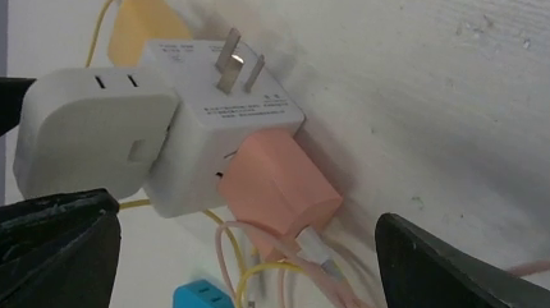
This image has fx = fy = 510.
distance from fingertips to the yellow plug (inches) ... 6
